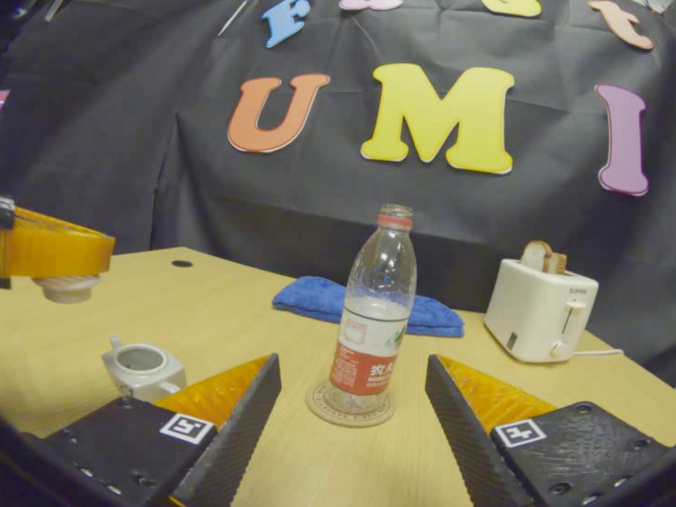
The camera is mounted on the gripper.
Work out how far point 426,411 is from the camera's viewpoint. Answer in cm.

27.7 centimeters

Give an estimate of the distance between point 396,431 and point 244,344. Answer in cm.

24.3 centimeters

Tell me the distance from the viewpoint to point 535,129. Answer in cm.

49.8 centimeters

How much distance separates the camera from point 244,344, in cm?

38.8 centimeters

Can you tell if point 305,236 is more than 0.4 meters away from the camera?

Yes

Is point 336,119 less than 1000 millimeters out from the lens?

Yes

